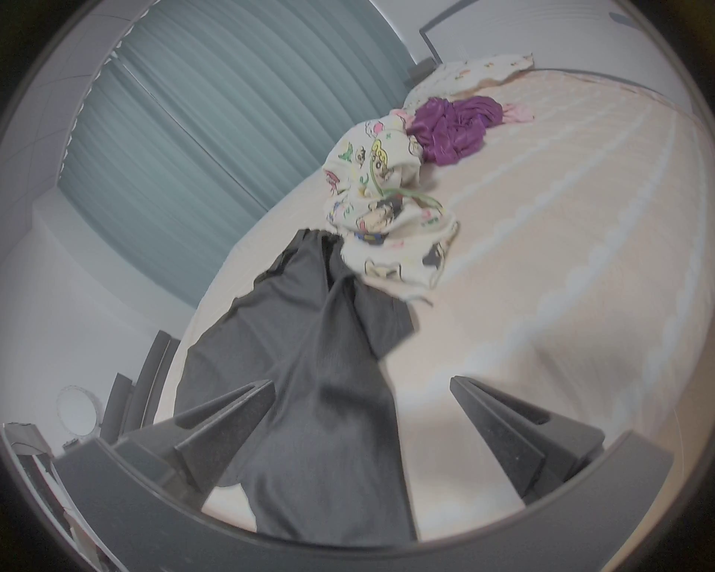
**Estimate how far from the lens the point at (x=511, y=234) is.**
0.133 meters.

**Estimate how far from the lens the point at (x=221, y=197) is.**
1.345 meters.

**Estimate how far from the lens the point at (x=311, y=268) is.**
0.268 meters.

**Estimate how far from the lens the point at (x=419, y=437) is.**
0.094 meters.

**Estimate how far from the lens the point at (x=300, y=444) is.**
0.123 meters.

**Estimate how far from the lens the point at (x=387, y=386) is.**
0.124 meters.

